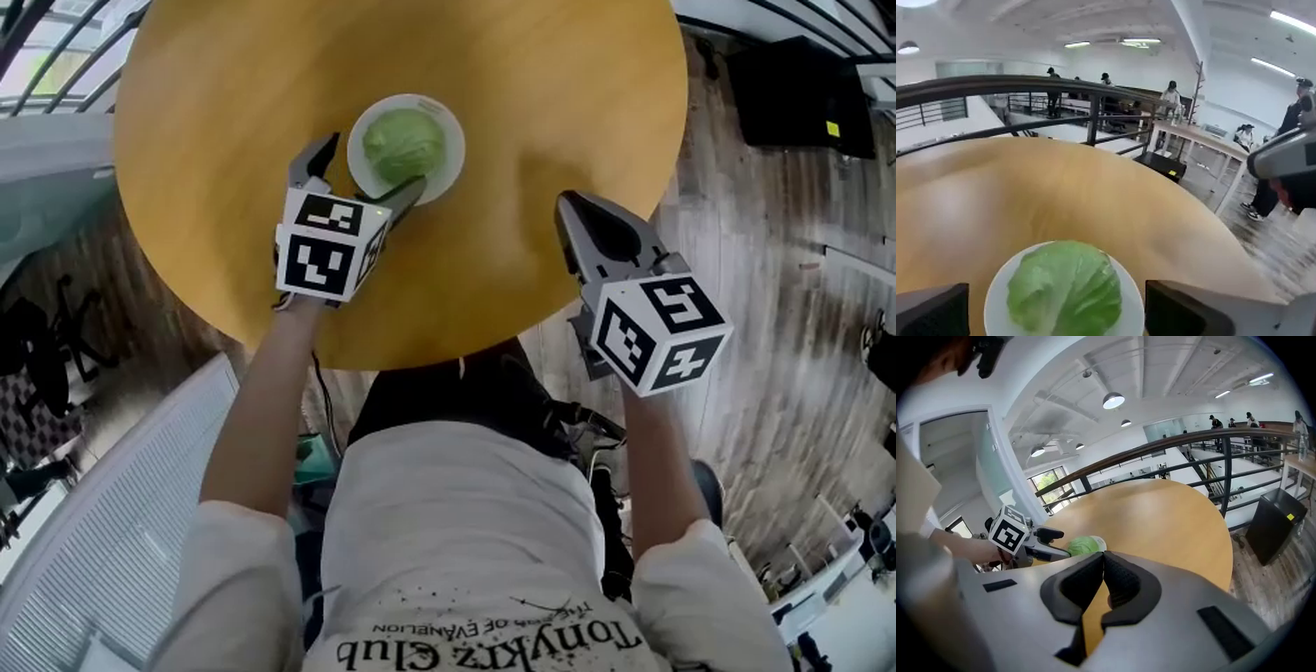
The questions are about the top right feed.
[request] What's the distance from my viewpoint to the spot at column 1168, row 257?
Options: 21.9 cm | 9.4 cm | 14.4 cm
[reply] 21.9 cm
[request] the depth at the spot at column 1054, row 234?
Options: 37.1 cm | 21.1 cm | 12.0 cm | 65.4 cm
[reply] 21.1 cm
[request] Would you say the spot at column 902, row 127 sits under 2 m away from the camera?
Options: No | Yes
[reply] No
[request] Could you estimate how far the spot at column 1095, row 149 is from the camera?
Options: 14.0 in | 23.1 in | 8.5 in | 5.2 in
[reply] 23.1 in
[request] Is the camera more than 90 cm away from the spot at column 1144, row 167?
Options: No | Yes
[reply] No
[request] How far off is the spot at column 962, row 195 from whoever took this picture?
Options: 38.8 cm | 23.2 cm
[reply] 23.2 cm
